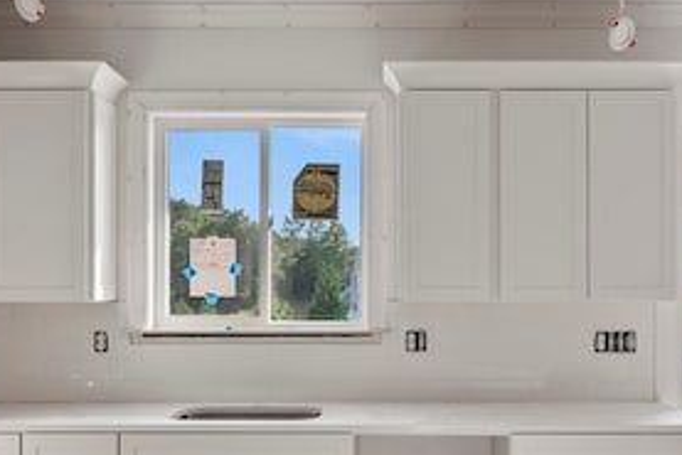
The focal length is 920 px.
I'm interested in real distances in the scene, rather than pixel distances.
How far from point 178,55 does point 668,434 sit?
8.67ft

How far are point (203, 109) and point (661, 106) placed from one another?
197 centimetres

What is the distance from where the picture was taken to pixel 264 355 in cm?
410

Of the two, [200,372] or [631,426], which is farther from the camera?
[200,372]

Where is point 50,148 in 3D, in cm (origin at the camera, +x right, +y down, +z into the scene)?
(-117, -31, 386)

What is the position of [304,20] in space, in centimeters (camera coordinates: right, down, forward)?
(-16, -91, 419)

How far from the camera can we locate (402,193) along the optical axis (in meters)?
3.77

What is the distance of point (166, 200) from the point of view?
425 cm

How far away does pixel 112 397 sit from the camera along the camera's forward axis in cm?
413

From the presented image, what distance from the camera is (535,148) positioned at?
3730 mm

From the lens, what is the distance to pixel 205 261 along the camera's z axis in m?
4.22

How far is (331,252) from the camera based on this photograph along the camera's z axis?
4212 millimetres

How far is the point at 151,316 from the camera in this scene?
416cm

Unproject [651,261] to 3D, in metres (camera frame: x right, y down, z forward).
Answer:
(1.27, 0.14, 3.67)

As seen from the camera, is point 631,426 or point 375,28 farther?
point 375,28

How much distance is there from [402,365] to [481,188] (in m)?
0.89

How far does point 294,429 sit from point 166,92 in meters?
1.66

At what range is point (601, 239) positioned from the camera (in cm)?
369

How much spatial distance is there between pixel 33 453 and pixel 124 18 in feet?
6.40

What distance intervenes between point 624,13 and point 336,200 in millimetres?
1482
